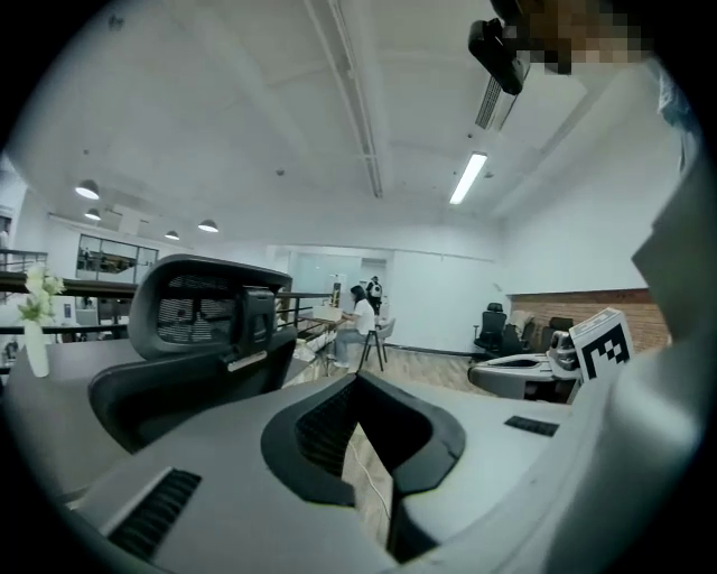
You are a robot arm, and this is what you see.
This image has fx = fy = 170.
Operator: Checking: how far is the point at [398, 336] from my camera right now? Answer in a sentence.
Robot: The distance from the camera to the point at [398, 336] is 11.0 feet.
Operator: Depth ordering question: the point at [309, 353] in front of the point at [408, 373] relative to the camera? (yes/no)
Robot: yes
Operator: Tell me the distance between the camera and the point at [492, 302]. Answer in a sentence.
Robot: Looking through the camera, the point at [492, 302] is about 9.4 feet away.
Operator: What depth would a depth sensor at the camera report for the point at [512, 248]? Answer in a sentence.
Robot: In this image, the depth of the point at [512, 248] is roughly 8.2 feet.
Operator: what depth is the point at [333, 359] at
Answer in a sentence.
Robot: The point at [333, 359] is at a depth of 7.9 feet.
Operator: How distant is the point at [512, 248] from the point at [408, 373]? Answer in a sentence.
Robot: The point at [408, 373] and the point at [512, 248] sit about 9.7 feet from each other.
